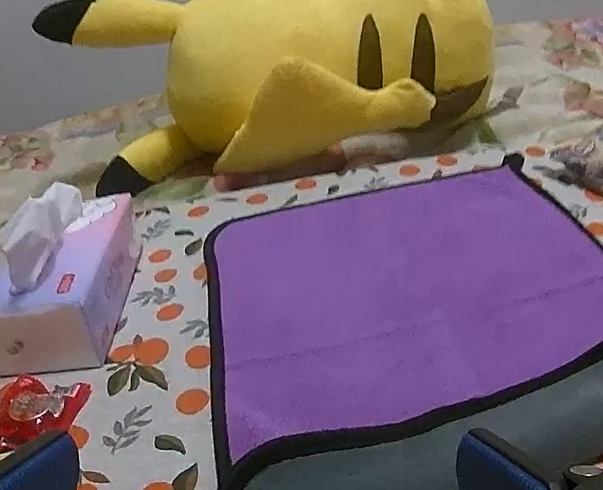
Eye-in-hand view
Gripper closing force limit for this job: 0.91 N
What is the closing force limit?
0.91 N
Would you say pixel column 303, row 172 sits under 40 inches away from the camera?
Yes
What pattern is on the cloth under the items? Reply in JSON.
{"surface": "white cloth", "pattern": "orange fruit and grey-green leaves"}
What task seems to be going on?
The gripper seems to be handling or folding a cloth.
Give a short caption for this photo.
Purple towel in front of a yellow plush toy
